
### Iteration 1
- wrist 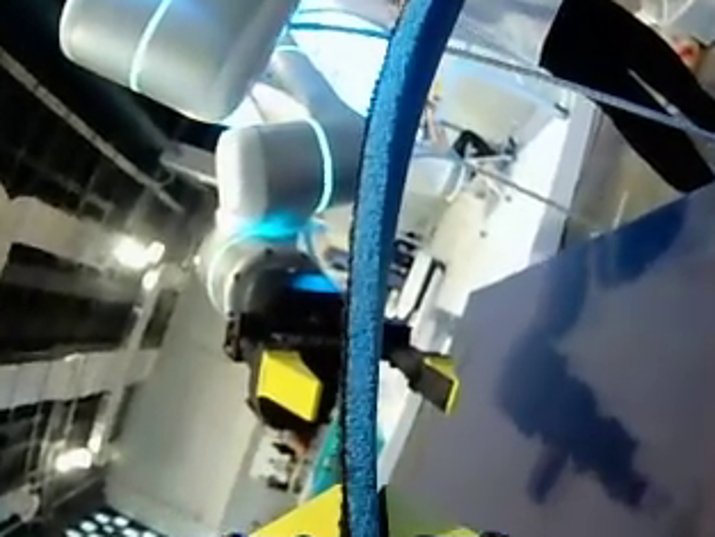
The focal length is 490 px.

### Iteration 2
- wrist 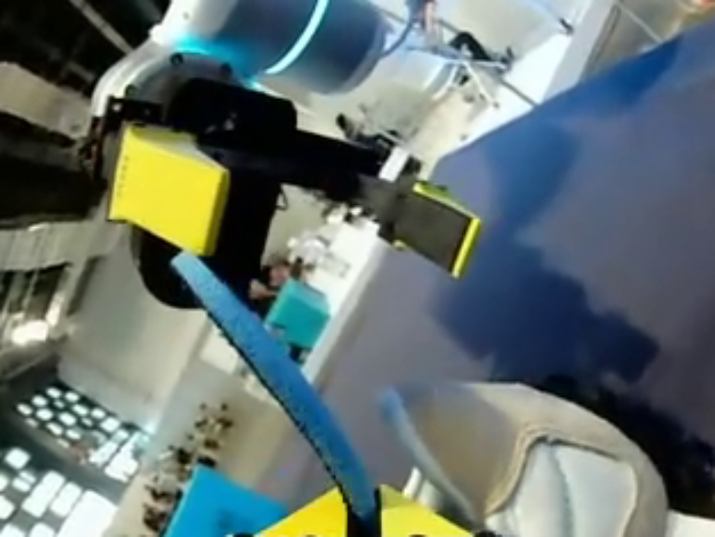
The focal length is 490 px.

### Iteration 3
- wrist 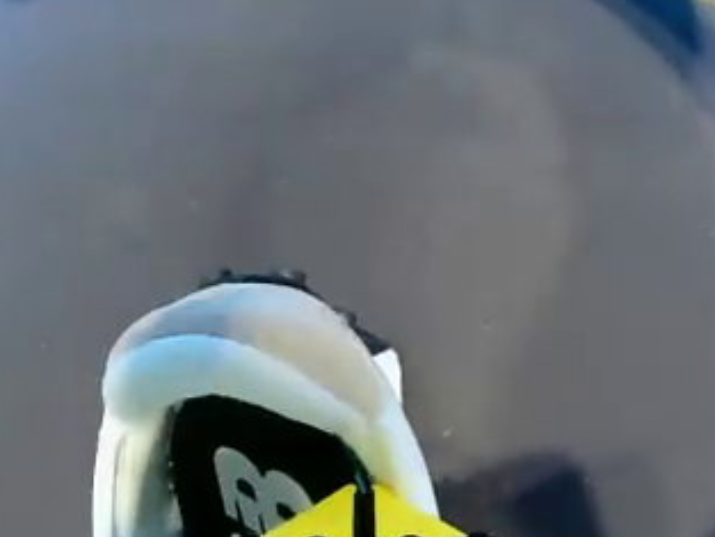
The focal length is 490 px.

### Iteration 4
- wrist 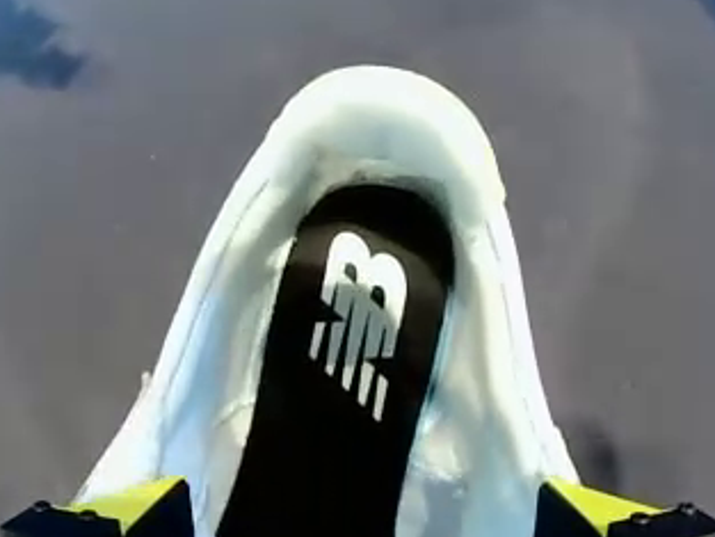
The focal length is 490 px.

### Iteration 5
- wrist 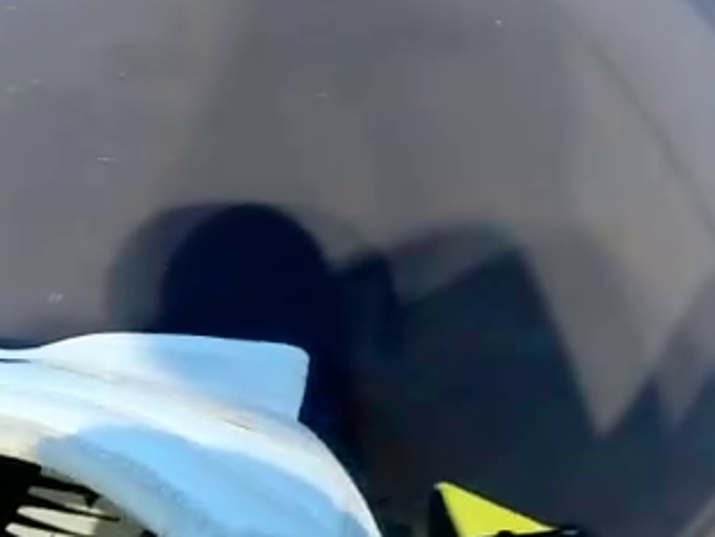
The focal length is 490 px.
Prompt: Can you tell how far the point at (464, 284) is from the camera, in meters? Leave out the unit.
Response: 0.154

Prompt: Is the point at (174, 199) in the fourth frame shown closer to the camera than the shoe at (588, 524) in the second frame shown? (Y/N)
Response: N

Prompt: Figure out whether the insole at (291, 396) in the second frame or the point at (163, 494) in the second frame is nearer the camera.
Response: insole at (291, 396) in the second frame

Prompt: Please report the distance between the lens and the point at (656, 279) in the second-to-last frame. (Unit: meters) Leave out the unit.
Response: 0.206

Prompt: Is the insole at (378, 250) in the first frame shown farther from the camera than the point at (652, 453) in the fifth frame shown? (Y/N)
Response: N

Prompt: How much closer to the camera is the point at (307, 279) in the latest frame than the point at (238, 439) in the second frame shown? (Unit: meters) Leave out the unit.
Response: 5.630

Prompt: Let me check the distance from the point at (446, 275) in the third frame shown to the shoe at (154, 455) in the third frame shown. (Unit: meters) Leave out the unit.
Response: 0.138

